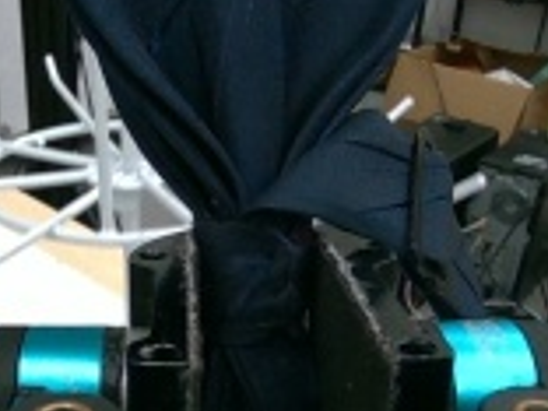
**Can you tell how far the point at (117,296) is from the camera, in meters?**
It's roughly 0.549 m from the lens.

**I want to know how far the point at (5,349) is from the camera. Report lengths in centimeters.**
Estimated at 8.0 cm.

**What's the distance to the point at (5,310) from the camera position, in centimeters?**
I'd say 52.0 cm.

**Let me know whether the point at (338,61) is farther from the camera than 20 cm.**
Nope

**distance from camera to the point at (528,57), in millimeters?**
Around 2664 mm.

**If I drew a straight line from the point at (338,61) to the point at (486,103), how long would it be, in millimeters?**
Straight line: 2463 mm.

